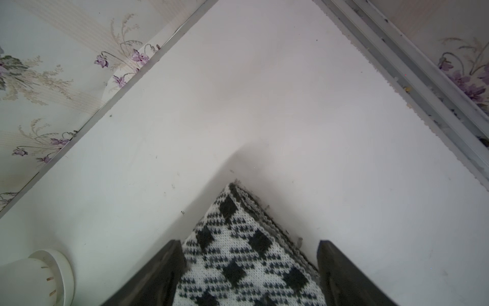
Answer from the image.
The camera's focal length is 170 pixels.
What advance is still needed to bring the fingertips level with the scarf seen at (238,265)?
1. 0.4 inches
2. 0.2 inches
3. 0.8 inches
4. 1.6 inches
4
